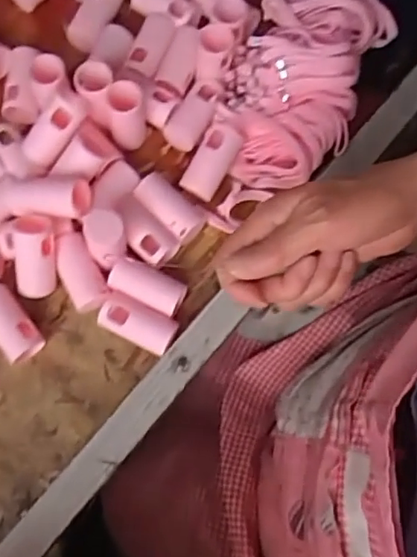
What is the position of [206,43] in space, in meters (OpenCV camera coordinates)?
(-0.002, -0.204, 0.499)

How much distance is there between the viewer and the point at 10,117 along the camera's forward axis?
0.515 meters

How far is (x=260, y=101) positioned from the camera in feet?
1.657

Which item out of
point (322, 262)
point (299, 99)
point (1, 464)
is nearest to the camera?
point (322, 262)

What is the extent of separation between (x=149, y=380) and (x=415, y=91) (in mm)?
355

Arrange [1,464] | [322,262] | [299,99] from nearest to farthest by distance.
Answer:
[322,262]
[1,464]
[299,99]

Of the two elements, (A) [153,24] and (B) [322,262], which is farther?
(A) [153,24]

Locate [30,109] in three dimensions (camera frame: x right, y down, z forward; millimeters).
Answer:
(-160, -150, 503)

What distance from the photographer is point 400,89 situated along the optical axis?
0.526 metres

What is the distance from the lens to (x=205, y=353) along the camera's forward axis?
1.485ft

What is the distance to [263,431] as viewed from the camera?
50.5cm

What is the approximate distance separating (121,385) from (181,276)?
0.107 meters

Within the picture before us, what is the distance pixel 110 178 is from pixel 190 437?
0.825 ft

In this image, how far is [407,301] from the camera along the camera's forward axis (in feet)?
1.577

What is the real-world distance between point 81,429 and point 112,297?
11.0cm

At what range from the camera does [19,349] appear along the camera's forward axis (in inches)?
17.21

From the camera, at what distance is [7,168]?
48.4 cm

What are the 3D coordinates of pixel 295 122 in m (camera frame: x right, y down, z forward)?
(0.075, -0.134, 0.496)

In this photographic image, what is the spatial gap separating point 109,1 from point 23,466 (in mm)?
427

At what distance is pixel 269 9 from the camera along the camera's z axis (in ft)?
1.720

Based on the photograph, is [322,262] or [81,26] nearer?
[322,262]

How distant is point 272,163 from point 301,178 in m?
0.034

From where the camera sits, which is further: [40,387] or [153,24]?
[153,24]
